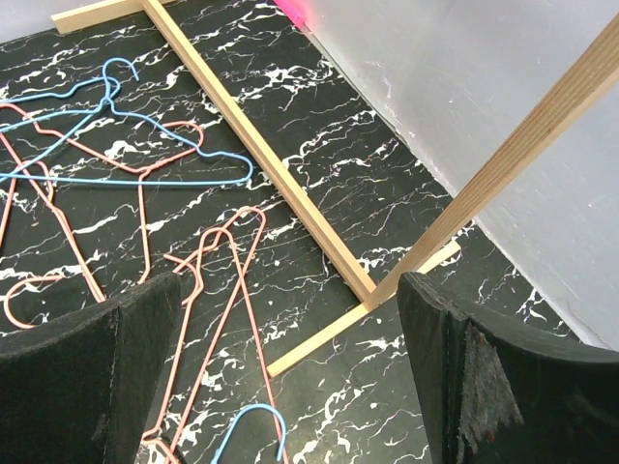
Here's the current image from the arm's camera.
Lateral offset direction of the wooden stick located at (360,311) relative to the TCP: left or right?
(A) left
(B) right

B

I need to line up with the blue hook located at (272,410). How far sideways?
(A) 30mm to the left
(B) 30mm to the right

A

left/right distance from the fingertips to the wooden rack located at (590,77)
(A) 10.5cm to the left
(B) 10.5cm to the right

B

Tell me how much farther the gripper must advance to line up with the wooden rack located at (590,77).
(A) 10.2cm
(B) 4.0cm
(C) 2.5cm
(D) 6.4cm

B

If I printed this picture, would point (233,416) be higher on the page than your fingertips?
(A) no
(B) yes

A

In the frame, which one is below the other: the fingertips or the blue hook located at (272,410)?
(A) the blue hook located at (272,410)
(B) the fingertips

A

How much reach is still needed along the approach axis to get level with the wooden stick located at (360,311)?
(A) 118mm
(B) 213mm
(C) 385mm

A

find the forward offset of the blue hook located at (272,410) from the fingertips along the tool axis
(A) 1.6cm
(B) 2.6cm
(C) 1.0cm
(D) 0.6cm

B

